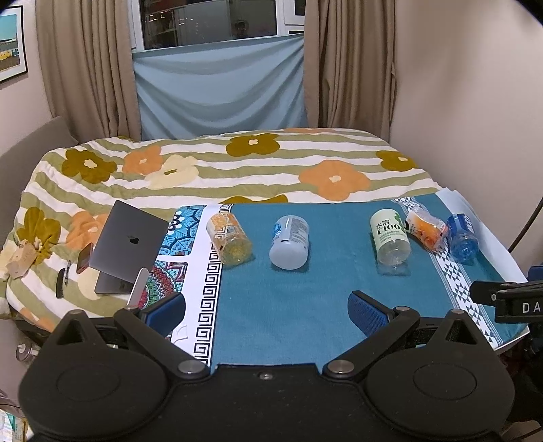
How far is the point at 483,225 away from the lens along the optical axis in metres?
0.378

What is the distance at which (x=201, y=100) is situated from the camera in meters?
1.430

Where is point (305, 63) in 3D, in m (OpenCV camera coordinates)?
(0.228, -1.010, 1.224)

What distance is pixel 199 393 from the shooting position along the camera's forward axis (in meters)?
0.050

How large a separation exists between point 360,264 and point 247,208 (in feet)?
0.866

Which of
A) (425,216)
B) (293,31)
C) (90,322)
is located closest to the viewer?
(90,322)

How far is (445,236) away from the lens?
393mm

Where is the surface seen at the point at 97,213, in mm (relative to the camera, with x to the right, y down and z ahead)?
(-701, -94, 878)

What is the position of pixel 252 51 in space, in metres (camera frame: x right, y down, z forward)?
(-0.086, -1.124, 1.247)

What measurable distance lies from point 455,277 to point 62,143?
1938 millimetres

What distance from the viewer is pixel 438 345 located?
0.203 ft

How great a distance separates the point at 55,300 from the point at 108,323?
81.8 cm

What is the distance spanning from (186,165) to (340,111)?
1.017 m

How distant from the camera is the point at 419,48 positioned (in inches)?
33.55

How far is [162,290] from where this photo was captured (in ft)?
1.274

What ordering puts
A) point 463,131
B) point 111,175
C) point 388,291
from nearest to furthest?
point 388,291
point 463,131
point 111,175

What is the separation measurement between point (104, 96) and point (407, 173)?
171.1cm

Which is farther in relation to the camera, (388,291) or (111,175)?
(111,175)

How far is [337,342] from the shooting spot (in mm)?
315

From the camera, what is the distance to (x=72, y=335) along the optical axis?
7.1cm

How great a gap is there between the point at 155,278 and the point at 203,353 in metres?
0.163

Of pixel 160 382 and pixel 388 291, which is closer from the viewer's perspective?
pixel 160 382

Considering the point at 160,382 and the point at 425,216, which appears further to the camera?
the point at 425,216
